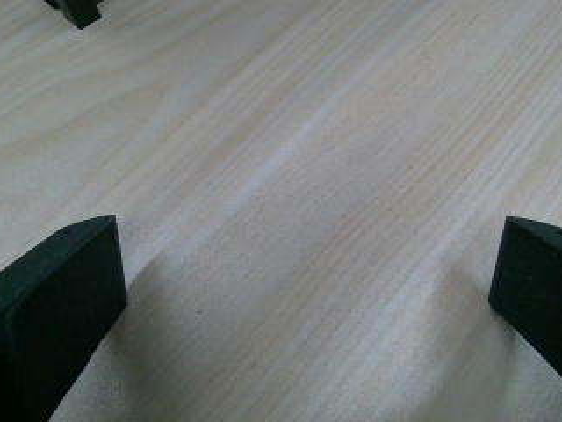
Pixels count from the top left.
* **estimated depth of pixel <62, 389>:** 2.9 inches
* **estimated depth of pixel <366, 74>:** 7.3 inches
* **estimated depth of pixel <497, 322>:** 4.8 inches
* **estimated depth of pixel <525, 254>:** 3.6 inches
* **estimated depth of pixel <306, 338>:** 5.1 inches
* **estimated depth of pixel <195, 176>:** 6.1 inches
